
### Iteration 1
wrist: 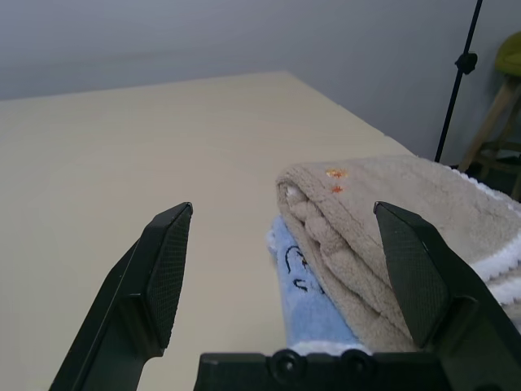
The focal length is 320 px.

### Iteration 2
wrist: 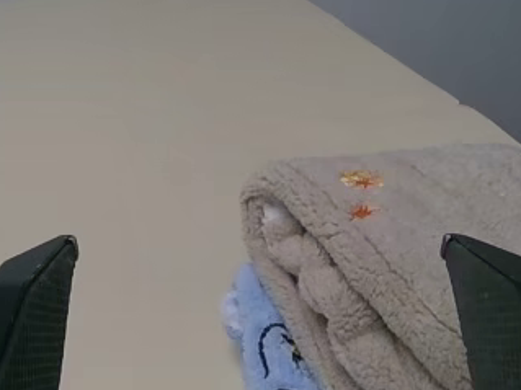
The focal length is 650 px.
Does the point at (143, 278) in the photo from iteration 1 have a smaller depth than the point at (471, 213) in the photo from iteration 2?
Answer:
Yep
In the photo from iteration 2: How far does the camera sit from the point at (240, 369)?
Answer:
10.8 inches
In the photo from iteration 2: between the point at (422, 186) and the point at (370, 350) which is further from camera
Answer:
The point at (422, 186)
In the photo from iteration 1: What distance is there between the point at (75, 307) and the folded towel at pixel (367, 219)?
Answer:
8.9 inches
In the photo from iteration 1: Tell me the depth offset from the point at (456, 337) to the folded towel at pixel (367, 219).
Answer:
3.6 inches
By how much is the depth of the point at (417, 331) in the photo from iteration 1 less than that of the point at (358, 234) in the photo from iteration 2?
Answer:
4.0 inches
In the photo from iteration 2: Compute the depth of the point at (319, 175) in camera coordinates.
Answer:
8.7 inches
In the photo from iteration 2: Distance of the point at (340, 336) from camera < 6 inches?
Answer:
Nope
